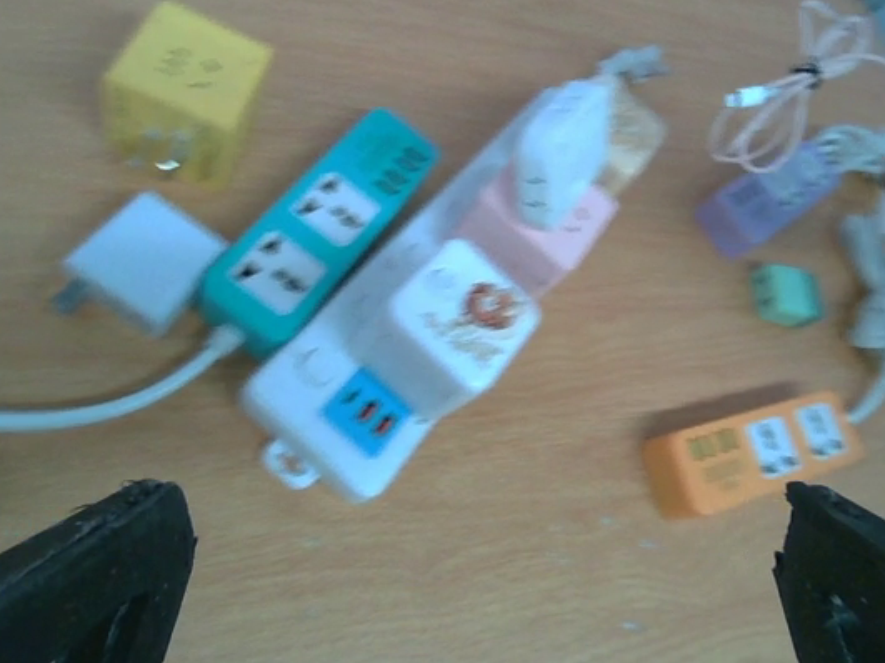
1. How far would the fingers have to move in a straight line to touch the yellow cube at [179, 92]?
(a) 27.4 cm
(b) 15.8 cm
a
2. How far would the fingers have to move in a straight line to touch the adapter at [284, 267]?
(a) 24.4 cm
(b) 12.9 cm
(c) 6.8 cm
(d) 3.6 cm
a
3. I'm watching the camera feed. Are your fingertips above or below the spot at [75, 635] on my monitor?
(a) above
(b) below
a
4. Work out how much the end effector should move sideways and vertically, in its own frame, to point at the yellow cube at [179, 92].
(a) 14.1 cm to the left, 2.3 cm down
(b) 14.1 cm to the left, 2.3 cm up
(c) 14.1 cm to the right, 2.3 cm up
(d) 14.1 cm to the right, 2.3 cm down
b
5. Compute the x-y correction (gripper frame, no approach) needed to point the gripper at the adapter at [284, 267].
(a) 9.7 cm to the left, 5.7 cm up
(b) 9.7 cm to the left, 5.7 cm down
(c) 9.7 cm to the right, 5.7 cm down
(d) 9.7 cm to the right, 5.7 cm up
b
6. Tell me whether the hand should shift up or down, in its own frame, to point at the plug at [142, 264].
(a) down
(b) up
a
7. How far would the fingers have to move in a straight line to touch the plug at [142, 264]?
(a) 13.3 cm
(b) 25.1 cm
b
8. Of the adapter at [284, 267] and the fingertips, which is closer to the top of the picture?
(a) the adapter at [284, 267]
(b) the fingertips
a
